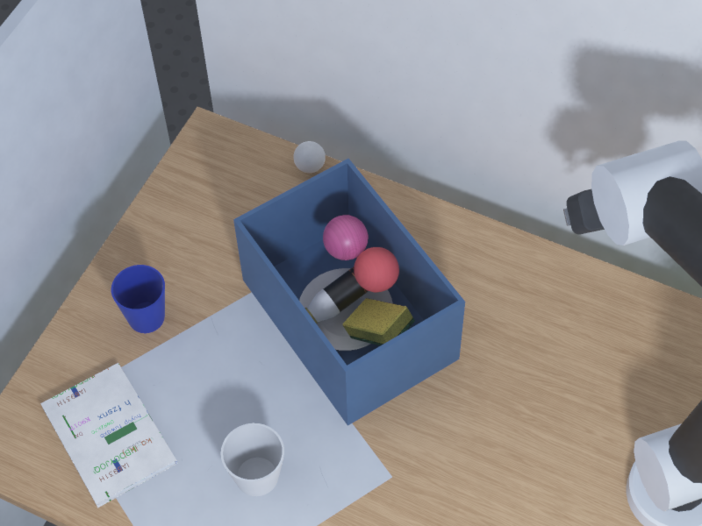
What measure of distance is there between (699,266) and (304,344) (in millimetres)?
669

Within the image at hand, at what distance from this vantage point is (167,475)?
1.994 m

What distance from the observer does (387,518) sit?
195.4 cm

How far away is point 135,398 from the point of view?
2.045 metres

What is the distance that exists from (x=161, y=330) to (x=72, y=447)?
23.1 cm

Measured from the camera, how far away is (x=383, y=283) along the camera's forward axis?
2022mm

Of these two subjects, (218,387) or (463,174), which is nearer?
(218,387)

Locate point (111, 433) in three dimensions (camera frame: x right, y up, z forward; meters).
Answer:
(-0.347, -0.248, 2.015)

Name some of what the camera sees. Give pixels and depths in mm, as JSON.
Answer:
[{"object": "sponge", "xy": [377, 322], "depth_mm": 2042}]

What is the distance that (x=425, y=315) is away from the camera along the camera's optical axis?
82.80 inches

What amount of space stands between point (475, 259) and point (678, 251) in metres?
0.629

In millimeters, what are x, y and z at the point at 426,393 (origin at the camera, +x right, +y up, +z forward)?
(112, -193, 2057)

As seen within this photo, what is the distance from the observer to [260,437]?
196.2 cm

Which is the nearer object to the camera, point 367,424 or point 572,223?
point 572,223

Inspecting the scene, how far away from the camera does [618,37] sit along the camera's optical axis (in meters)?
1.853

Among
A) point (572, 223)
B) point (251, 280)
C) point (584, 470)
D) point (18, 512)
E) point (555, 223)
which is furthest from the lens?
point (18, 512)

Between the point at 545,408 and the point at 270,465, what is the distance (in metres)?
0.411

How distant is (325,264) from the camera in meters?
2.177
